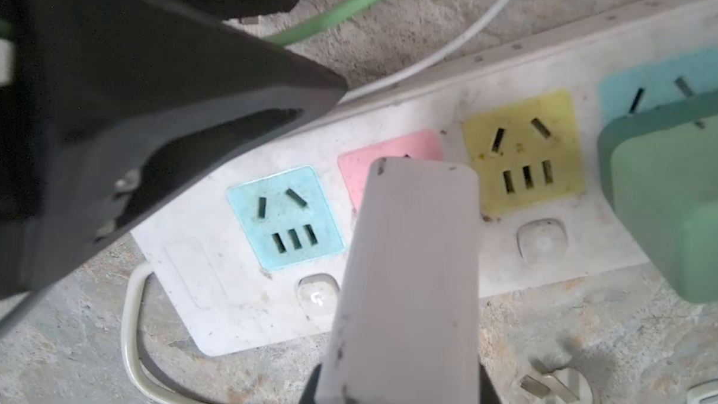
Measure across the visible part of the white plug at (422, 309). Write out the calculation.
Real size ≈ 2.6 cm
Edge pixels: (337, 308), (477, 310)
Size in pixels = √((477 - 337)² + (310 - 308)²) = 140 px
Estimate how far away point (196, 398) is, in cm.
22.1
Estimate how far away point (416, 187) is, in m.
0.091
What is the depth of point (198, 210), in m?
0.141
